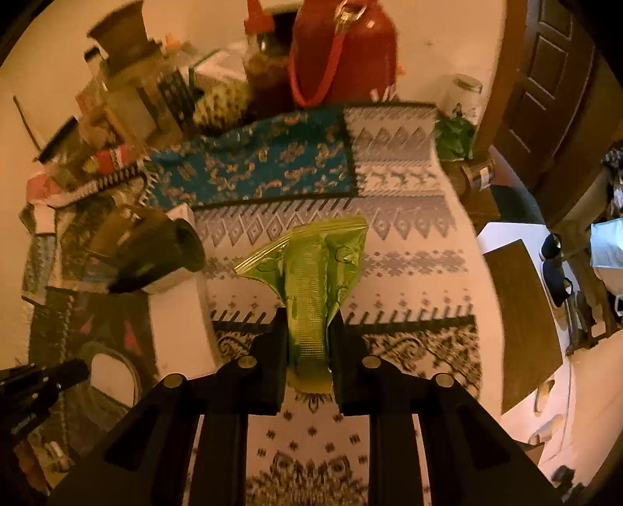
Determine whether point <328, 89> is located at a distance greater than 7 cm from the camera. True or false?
True.
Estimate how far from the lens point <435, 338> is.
13.4 cm.
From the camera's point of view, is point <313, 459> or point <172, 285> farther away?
Point <172, 285>.
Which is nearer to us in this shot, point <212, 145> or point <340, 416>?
Point <340, 416>.
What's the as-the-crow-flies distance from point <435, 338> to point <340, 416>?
7.8 cm.
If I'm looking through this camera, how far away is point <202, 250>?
15.3 cm.
